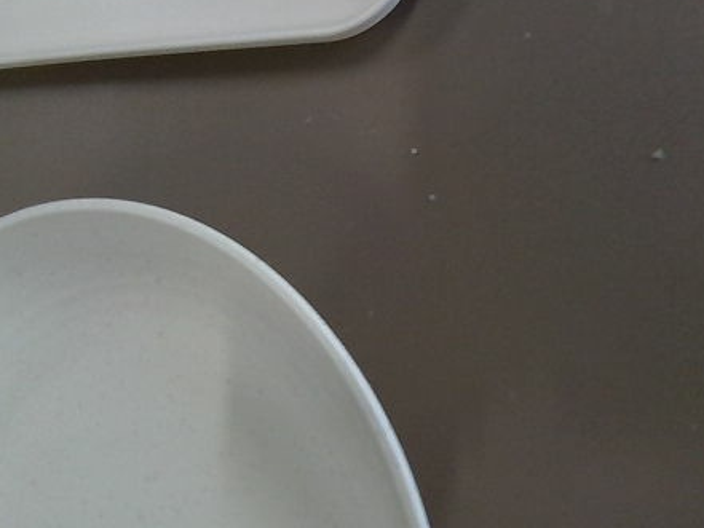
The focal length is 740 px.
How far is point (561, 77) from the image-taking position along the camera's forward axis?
238 millimetres

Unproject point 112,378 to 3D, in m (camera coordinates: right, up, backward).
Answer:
(-0.067, -0.032, -0.210)

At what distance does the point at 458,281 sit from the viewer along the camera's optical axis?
0.804ft

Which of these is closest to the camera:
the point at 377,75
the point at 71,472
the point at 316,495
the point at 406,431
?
the point at 316,495

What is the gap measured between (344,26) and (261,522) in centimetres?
16.8

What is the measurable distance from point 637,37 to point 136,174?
0.204m

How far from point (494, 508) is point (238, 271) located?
0.363ft

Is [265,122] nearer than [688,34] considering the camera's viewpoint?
No

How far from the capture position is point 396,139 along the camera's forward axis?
0.858ft

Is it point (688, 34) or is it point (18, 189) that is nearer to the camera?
point (688, 34)

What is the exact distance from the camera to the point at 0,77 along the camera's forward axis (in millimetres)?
362

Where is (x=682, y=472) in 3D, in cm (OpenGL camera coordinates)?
(9.3, -5.9, -20.8)

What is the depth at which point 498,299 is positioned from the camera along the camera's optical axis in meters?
0.238

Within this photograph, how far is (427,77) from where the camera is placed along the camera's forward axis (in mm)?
259

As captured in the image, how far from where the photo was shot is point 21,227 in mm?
200

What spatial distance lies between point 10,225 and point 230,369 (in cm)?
7.0

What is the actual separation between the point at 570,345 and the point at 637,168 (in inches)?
2.29

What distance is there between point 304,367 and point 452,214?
0.087 m

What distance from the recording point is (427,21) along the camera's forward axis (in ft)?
0.859

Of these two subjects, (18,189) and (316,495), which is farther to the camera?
(18,189)

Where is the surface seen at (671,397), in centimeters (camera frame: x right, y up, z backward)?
(9.2, -3.9, -21.2)

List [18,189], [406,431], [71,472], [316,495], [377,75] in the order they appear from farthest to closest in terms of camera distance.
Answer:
1. [18,189]
2. [377,75]
3. [406,431]
4. [71,472]
5. [316,495]

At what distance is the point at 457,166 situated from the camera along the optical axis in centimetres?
25.0
